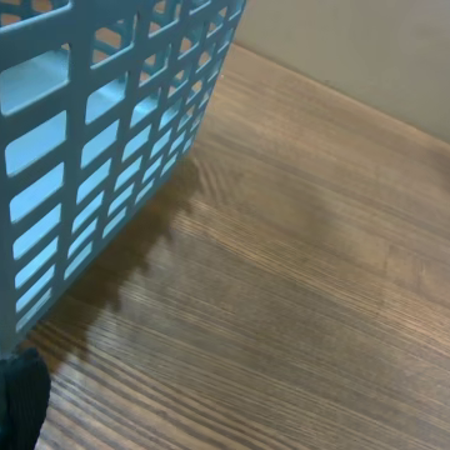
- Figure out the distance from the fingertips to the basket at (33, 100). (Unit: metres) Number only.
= 0.094
